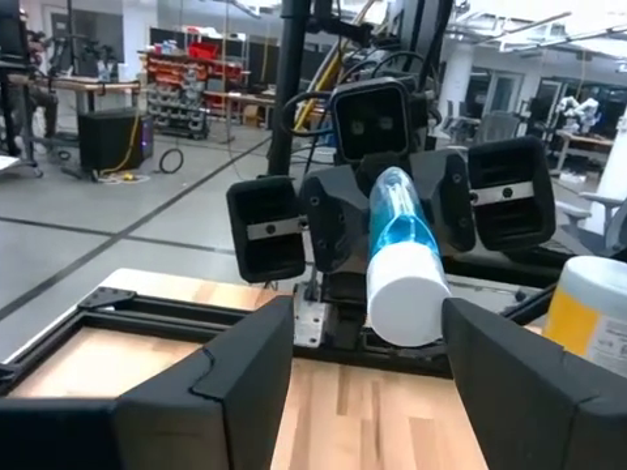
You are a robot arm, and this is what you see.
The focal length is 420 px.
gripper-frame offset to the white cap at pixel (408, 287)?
The fingertips need to go 1.0cm to the right, 0.6cm up and 0.2cm forward.

